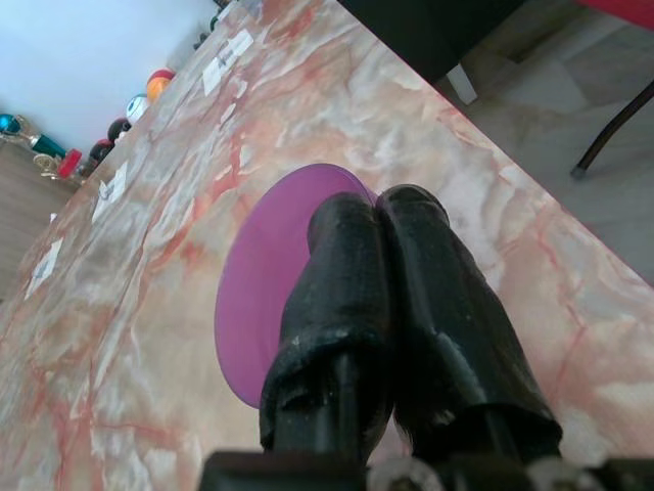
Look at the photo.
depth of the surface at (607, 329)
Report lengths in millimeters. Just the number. 139
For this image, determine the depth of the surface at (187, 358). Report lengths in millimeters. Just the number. 299
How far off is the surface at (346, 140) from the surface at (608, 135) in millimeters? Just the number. 821
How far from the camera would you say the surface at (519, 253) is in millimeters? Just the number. 173
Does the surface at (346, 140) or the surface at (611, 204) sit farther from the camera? surface at (611, 204)
